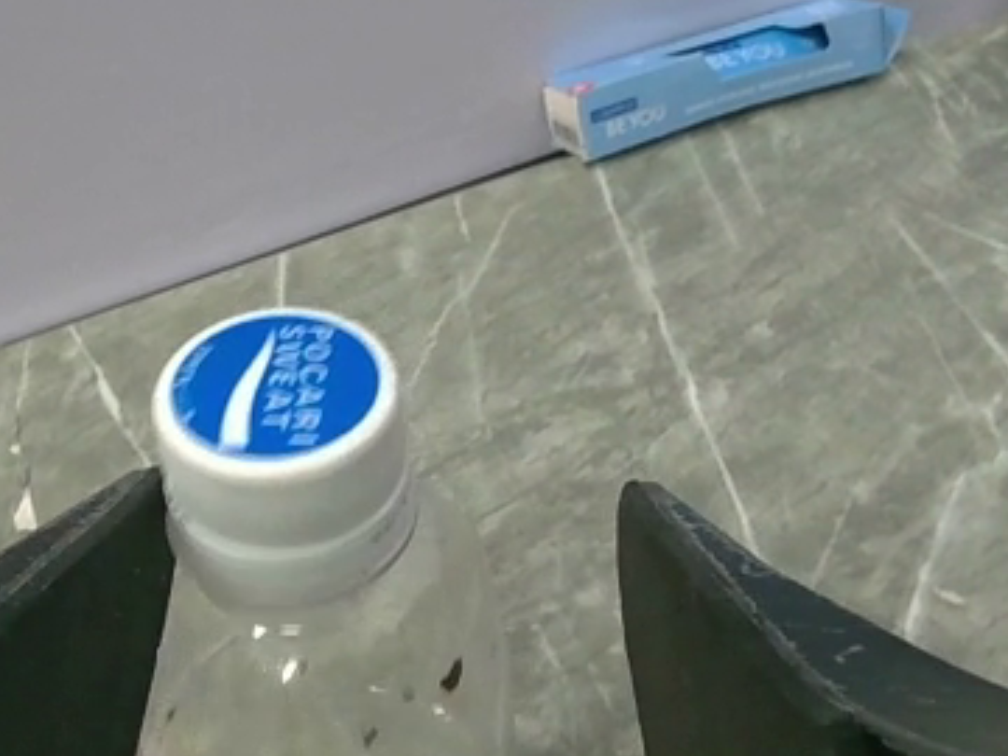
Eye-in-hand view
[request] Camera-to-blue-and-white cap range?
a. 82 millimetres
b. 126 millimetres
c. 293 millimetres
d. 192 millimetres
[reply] b
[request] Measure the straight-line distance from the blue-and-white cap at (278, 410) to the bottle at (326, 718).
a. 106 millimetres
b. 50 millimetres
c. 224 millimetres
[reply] b
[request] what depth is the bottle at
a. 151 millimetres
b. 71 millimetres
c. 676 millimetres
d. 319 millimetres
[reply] a
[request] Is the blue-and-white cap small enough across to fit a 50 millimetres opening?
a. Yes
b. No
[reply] a
